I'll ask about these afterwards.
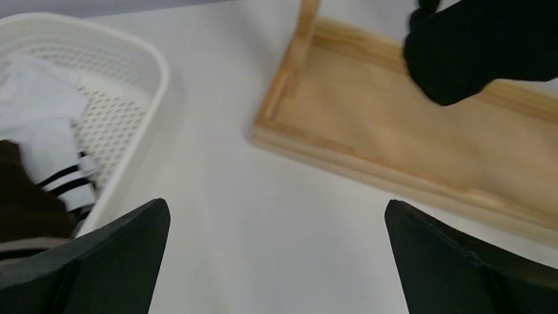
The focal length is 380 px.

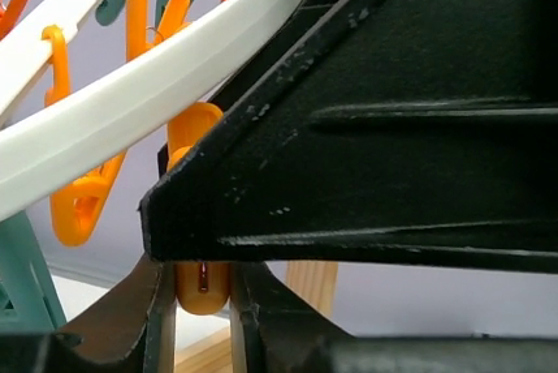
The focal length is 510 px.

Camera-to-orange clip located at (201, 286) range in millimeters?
122 mm
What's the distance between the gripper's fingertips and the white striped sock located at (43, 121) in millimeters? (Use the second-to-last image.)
432 mm
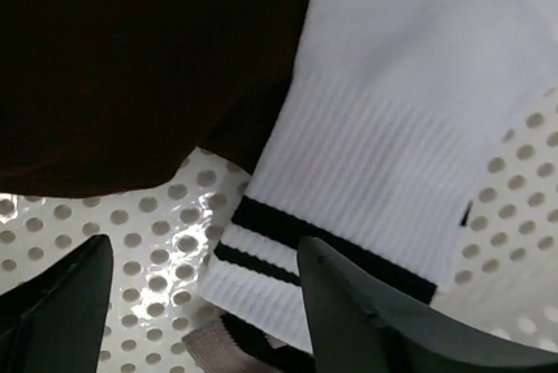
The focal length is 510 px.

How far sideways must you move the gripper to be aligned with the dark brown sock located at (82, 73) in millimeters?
left: 40 mm
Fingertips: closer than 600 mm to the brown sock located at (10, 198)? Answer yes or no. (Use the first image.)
yes
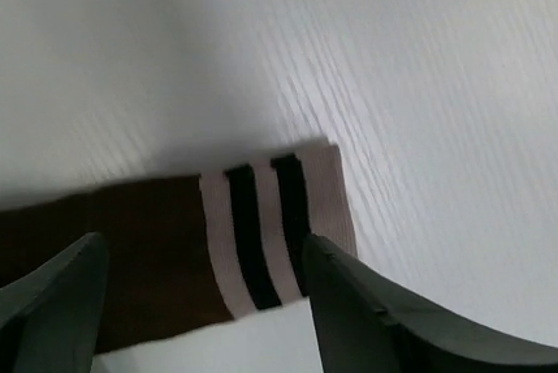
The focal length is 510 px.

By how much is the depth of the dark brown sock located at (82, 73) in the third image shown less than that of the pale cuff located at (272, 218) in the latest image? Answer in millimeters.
55 mm
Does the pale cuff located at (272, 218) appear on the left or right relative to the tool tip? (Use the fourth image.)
right
